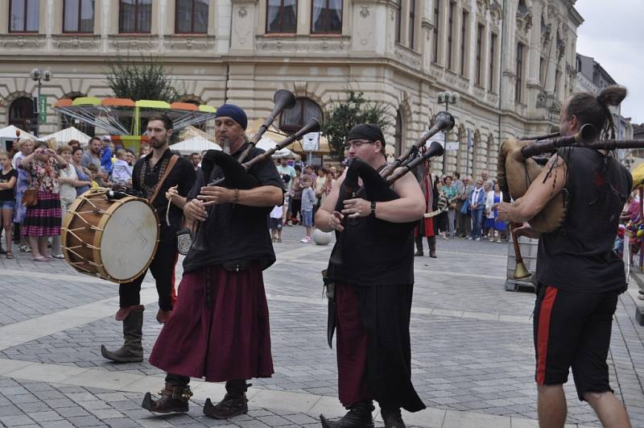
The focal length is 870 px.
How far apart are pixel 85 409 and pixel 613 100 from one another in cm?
358

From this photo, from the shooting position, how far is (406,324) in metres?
5.20

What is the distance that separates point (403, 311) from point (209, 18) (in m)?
32.2

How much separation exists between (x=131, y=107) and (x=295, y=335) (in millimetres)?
20600

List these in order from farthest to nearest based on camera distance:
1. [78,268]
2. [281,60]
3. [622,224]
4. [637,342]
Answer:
[281,60] → [622,224] → [637,342] → [78,268]

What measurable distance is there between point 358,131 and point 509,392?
2403mm

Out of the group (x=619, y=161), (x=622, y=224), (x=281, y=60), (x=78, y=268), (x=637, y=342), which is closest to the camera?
(x=619, y=161)

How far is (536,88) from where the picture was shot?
59.9 meters

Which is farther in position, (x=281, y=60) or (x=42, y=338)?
(x=281, y=60)

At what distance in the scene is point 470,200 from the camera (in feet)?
85.4

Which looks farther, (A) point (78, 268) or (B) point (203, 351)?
(A) point (78, 268)

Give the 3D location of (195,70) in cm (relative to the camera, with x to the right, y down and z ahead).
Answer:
(-518, -585, 3566)

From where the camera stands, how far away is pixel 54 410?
5359 millimetres

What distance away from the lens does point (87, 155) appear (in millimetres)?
15719

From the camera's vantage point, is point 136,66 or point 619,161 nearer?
point 619,161

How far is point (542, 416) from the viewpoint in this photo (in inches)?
170

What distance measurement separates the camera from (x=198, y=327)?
17.7 ft

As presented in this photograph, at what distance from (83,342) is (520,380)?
363 centimetres

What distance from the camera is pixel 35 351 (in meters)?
6.96

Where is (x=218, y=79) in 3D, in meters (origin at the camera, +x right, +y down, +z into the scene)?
(-4.18, -5.44, 35.31)

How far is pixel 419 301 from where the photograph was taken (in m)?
11.2

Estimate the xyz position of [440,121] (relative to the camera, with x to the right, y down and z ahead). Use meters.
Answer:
(0.72, -0.56, 5.31)

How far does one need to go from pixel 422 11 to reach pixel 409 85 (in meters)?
4.36
